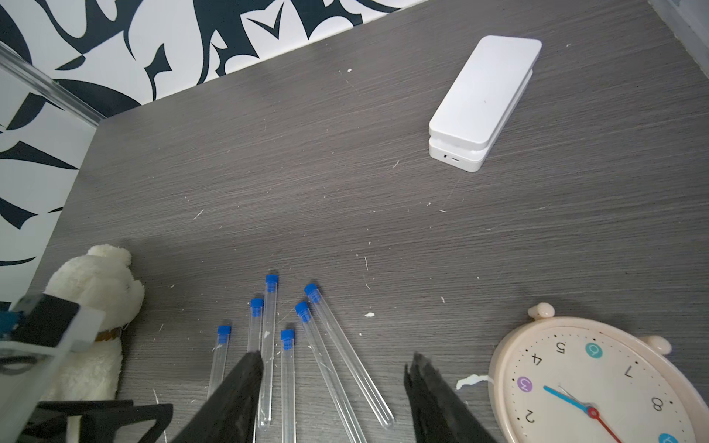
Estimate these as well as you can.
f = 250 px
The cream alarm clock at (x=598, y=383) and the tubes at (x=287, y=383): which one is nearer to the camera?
the cream alarm clock
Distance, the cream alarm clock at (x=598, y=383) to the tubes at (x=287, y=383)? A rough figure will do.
28 cm
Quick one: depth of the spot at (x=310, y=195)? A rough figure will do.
37 cm
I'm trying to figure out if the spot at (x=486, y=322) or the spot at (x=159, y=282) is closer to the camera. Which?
the spot at (x=486, y=322)
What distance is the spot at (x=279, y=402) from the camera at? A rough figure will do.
28 cm
